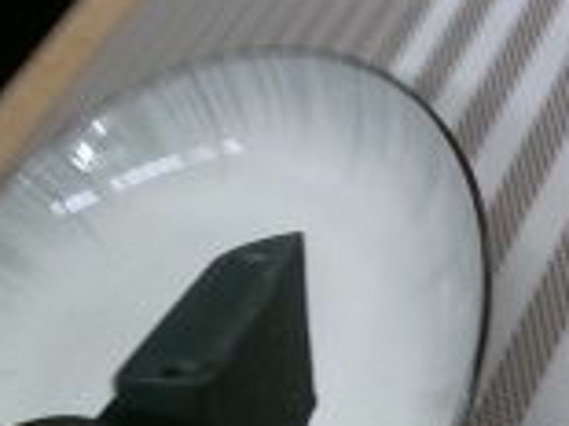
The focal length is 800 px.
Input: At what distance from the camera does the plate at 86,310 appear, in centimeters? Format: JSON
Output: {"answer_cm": 25.2}
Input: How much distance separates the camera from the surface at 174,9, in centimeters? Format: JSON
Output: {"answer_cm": 33.4}
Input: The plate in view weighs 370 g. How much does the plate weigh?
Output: 370 g
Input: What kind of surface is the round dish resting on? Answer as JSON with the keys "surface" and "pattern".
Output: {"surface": "woven placemat", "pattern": "stripes"}
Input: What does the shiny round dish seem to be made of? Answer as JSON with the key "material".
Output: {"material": "glazed ceramic"}
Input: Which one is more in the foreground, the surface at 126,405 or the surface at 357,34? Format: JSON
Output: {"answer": "surface at 126,405"}
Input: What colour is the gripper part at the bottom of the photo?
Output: Black, or very dark green
